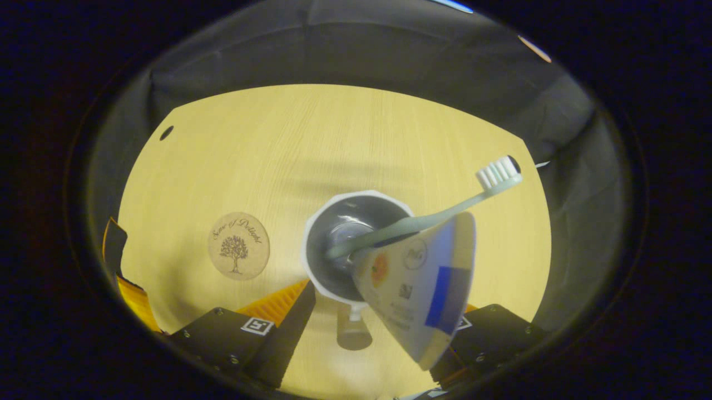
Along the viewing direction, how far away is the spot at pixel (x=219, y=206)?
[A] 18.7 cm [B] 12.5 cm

[A]

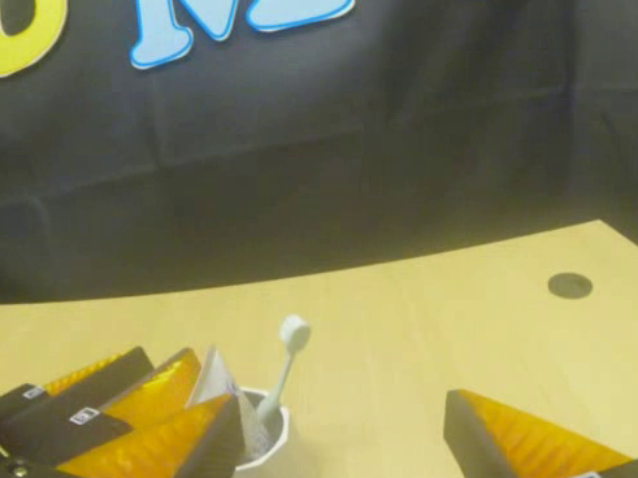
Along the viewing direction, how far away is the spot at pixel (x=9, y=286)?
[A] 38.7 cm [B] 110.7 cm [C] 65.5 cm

[C]

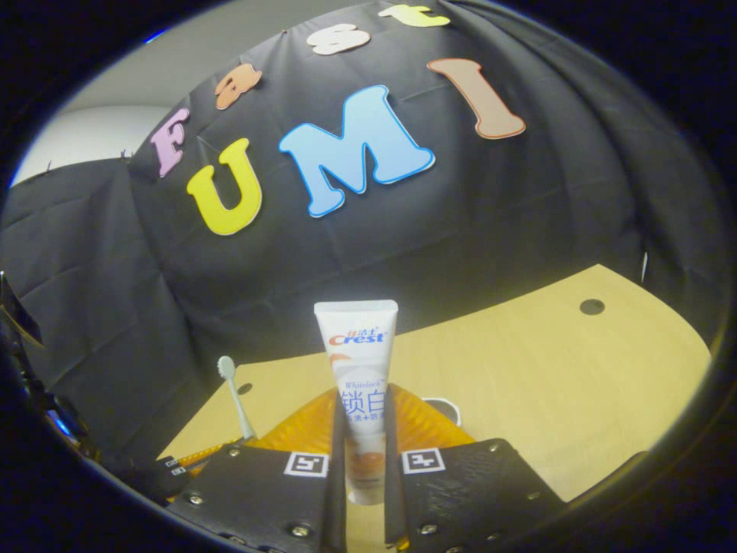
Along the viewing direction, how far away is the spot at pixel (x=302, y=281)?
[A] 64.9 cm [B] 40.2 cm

[A]

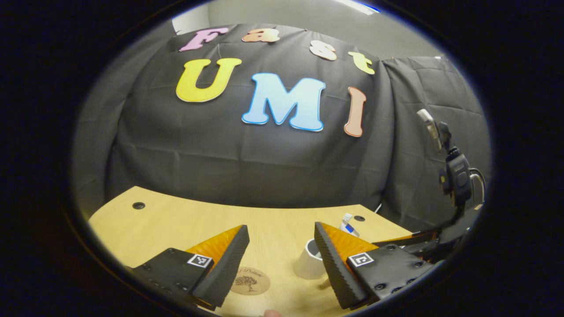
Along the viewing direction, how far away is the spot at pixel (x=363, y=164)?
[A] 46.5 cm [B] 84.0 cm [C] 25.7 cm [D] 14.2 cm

[B]

